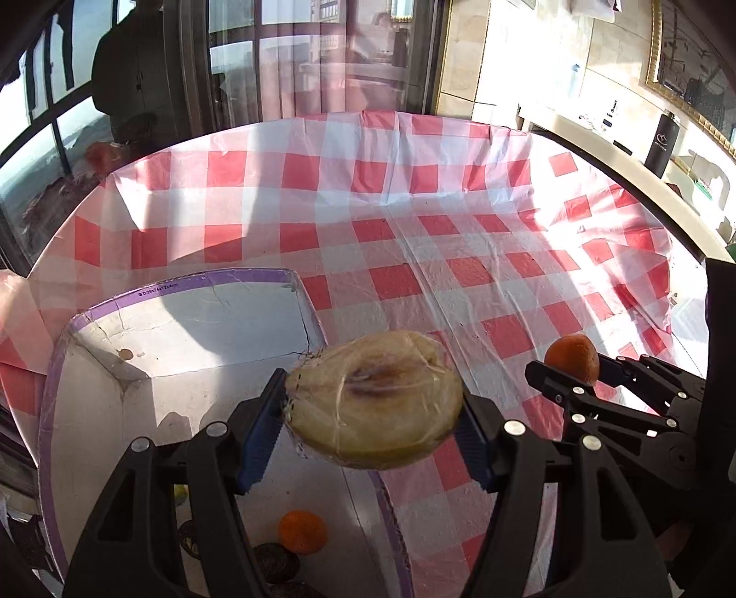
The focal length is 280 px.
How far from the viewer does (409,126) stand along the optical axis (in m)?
0.386

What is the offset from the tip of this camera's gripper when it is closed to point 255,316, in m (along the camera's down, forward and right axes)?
(-0.023, 0.100, -0.095)

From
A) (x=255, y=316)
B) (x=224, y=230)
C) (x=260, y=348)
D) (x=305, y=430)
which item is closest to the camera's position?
(x=305, y=430)

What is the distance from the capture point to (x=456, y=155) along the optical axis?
446 millimetres

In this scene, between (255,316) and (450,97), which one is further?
(450,97)

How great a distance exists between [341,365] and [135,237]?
382 millimetres

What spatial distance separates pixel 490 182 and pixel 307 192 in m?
0.359

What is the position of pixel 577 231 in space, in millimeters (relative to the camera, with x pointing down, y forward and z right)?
(-146, 445, 428)

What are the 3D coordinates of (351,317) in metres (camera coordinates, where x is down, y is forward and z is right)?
(0.017, 0.321, -0.018)

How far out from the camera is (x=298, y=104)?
0.543 meters

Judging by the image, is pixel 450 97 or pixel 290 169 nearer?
pixel 290 169

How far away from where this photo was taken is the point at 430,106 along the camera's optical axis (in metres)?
0.558

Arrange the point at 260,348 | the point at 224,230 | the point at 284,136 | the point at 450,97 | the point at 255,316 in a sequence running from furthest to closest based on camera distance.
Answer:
the point at 450,97 → the point at 224,230 → the point at 284,136 → the point at 260,348 → the point at 255,316

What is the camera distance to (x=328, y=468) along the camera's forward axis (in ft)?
0.706

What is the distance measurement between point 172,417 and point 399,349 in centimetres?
26.7

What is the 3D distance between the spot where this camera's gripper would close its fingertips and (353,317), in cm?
19.3

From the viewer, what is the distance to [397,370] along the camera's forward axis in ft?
0.299

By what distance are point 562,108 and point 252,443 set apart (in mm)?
860

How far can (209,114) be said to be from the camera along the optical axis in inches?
12.50

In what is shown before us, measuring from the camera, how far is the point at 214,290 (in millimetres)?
202

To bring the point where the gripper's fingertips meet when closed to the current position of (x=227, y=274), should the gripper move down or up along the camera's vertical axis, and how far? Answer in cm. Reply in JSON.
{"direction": "up", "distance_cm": 5.6}

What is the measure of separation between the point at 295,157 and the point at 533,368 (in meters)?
0.387

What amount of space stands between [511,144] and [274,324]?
0.537 metres

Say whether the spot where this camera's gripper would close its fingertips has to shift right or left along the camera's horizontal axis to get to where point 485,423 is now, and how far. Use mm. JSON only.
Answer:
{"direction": "right", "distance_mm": 37}

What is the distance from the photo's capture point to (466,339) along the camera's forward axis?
0.311 meters

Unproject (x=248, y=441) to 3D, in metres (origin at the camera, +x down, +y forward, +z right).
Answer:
(0.039, 0.067, -0.033)

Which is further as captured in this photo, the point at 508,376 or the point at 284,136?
the point at 284,136
